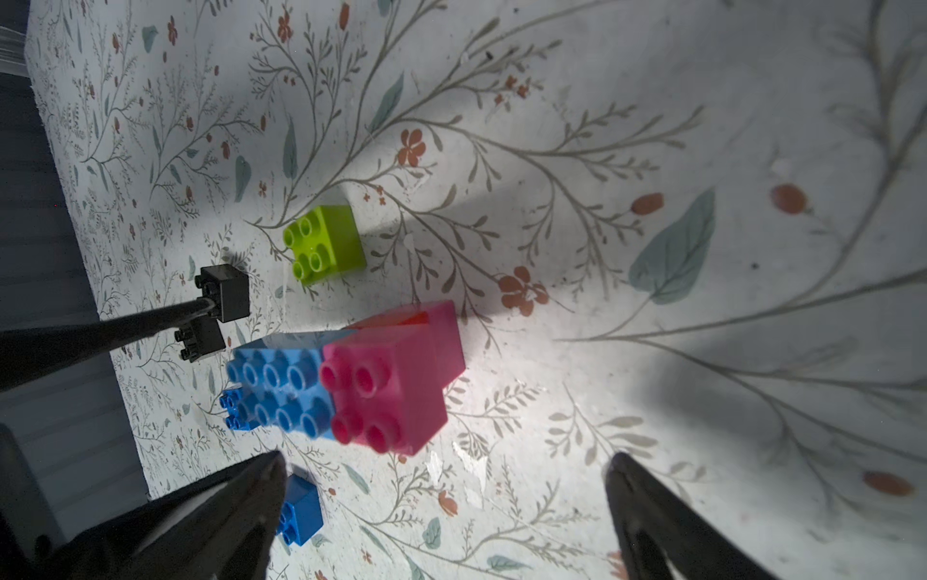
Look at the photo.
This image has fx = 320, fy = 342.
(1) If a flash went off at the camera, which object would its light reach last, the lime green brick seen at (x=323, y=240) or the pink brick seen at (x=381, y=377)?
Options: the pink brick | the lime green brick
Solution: the lime green brick
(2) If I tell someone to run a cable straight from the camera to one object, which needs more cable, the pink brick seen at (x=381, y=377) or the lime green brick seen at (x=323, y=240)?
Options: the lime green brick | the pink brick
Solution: the lime green brick
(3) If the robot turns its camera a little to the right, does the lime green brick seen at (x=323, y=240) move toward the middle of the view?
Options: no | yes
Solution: no
